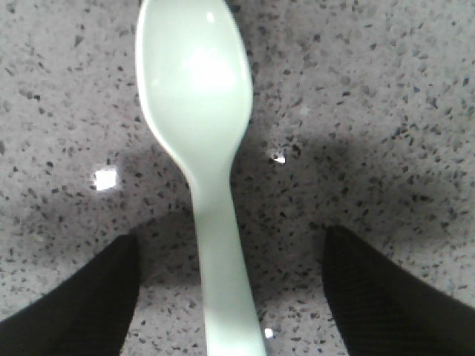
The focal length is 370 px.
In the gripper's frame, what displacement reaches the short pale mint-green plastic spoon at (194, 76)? 0.011m left; 0.056m up; 0.011m forward
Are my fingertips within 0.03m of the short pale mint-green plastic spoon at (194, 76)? no
